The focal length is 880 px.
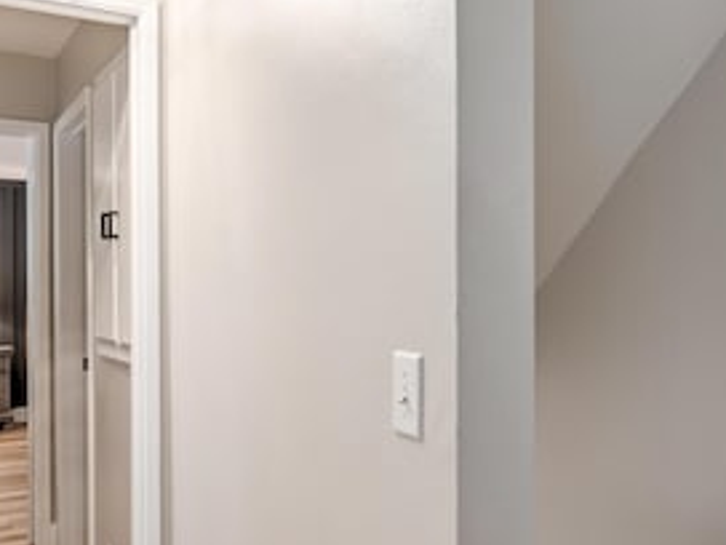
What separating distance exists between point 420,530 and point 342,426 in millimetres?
302

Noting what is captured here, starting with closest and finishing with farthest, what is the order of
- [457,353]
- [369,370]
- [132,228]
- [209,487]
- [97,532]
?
[457,353] → [369,370] → [209,487] → [132,228] → [97,532]

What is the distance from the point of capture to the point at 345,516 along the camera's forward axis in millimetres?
1457

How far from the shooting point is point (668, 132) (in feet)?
7.54

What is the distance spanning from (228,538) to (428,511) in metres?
1.02

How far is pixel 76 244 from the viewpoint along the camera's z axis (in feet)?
14.2

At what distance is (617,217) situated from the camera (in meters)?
2.43

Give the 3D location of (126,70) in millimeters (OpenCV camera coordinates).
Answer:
(-714, -608, 2913)

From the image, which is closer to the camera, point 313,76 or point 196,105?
point 313,76

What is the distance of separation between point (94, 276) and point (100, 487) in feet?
2.73

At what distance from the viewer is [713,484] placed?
2.17m

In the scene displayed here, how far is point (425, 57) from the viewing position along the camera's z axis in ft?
4.04

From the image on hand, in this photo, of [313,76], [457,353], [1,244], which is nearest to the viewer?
[457,353]

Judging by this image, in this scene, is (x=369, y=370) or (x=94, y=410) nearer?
(x=369, y=370)

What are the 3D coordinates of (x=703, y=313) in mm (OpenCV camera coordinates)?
(898, 108, 2229)

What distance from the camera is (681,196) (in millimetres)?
2285

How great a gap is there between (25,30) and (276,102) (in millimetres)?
2884

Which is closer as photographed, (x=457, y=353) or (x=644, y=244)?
(x=457, y=353)

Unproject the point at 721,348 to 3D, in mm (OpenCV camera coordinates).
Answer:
(935, 196, 2185)

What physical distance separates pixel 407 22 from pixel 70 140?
3315mm

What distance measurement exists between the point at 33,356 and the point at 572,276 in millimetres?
3205

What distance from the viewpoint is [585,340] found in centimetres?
250

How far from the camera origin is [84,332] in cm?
431
